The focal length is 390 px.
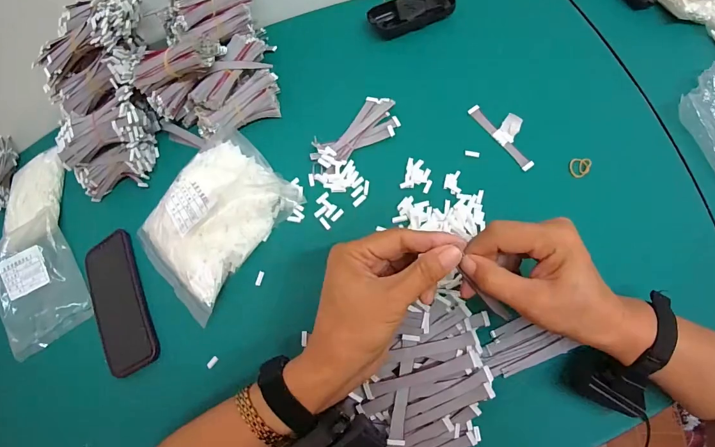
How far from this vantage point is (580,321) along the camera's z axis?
218 mm

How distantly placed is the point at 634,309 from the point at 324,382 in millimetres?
220

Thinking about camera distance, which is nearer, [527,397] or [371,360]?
[371,360]

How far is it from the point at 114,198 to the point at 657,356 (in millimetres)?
587

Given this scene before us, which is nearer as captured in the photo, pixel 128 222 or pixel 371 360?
pixel 371 360

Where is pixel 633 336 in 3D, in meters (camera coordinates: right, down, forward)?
(0.188, 0.081, 0.214)

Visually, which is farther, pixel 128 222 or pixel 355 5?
pixel 355 5

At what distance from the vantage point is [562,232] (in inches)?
8.77

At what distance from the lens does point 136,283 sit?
1.247ft

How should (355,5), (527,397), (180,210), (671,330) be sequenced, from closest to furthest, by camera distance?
1. (671,330)
2. (527,397)
3. (180,210)
4. (355,5)

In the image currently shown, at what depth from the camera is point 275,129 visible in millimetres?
419

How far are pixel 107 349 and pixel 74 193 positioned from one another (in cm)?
24.4

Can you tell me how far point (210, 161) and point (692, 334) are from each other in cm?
48.6

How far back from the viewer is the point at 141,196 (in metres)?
0.42

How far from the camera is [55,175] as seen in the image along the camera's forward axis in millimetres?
456

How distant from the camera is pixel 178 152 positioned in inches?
17.41

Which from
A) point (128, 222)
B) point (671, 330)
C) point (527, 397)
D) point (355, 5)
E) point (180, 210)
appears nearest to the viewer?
point (671, 330)

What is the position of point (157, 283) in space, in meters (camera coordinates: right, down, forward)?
(-0.215, 0.066, 0.379)

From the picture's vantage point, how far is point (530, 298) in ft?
0.74

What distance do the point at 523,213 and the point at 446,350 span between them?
0.15 meters

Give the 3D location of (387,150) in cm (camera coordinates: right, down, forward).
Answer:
(3.0, -7.2, 38.8)

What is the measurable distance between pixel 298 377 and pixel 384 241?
0.11 metres

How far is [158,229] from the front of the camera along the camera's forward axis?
37.3 centimetres
